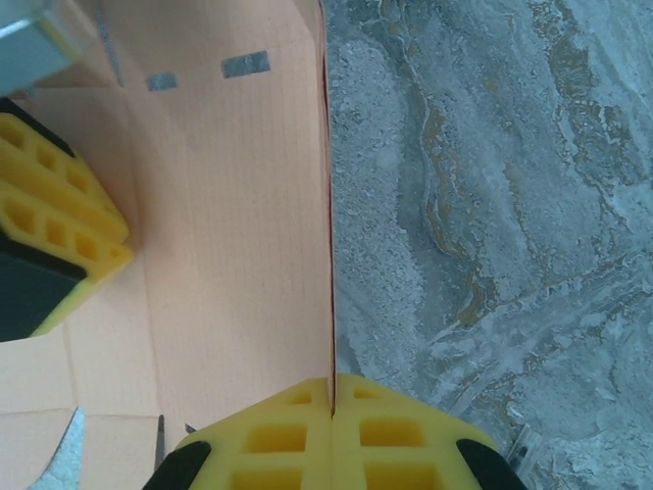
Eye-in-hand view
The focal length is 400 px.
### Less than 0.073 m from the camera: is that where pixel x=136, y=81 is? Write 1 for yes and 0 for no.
0

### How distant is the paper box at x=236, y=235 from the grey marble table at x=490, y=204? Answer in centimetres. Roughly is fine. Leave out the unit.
14

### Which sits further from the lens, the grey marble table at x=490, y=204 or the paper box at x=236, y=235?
grey marble table

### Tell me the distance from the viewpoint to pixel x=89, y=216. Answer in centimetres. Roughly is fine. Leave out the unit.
15

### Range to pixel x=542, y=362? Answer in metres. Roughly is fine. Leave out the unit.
0.23

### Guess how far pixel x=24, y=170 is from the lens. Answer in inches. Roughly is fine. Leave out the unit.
5

